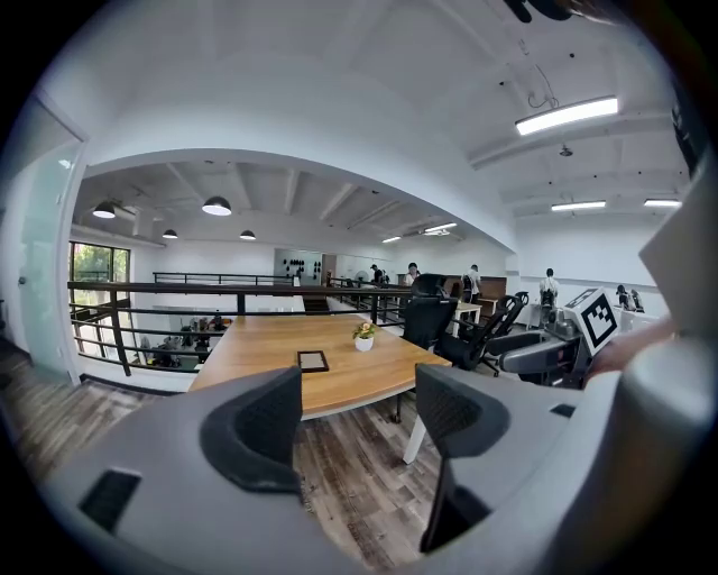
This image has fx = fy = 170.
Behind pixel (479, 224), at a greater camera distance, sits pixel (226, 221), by 1.70 meters.
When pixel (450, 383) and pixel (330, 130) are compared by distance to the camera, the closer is pixel (450, 383).
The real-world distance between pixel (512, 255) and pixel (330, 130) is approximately 5.43 meters.
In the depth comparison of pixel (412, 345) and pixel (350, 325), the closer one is pixel (412, 345).
